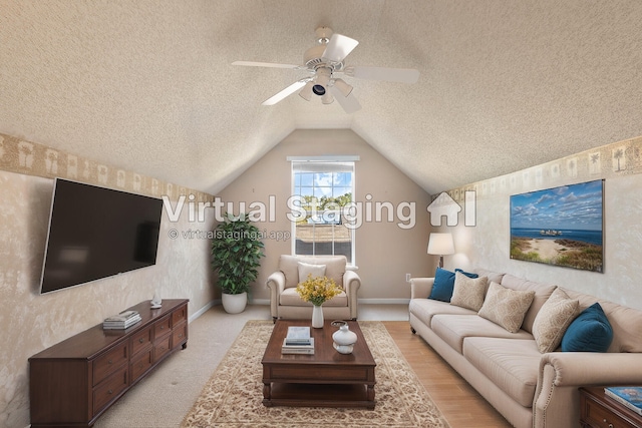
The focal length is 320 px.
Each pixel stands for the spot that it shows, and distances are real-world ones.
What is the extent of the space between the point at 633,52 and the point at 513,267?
238 centimetres

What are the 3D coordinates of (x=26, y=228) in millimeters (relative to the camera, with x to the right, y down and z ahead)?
(-1934, 92, 2078)

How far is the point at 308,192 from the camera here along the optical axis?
18.8ft

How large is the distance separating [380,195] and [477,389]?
361 cm

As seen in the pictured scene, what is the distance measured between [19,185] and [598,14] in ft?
11.3

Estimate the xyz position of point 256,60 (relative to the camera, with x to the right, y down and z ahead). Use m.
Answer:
(-0.61, -1.45, 2.99)

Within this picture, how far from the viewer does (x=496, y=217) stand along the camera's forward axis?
382cm

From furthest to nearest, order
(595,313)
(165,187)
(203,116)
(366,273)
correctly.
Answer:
(366,273), (165,187), (203,116), (595,313)

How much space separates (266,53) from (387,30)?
3.59 feet

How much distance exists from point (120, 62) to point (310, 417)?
2.75 meters

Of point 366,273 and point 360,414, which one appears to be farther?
point 366,273

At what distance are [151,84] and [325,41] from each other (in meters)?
1.44

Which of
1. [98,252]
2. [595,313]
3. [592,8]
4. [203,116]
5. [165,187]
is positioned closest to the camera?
[592,8]

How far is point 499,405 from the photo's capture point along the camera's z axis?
88.3 inches

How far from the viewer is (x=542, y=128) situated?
2568 mm

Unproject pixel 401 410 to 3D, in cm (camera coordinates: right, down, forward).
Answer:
(62, 150, 241)

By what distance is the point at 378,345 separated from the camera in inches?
145

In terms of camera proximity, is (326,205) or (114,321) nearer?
(114,321)

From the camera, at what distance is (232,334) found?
4031 millimetres

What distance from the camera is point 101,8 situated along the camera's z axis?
1649 mm

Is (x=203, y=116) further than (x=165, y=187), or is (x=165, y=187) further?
(x=165, y=187)

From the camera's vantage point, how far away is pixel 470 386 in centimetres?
281

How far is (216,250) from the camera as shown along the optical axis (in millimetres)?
5102
